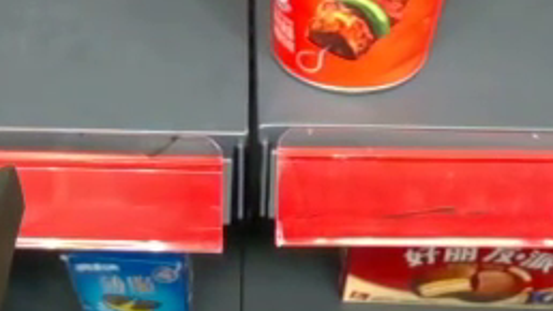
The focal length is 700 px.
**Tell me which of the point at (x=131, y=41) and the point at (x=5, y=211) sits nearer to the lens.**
The point at (x=5, y=211)

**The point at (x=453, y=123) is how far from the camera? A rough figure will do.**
27 centimetres

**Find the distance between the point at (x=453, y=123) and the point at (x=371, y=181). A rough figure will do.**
4 centimetres

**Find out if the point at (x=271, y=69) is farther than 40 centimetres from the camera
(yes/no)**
No

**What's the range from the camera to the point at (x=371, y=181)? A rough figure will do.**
27 centimetres

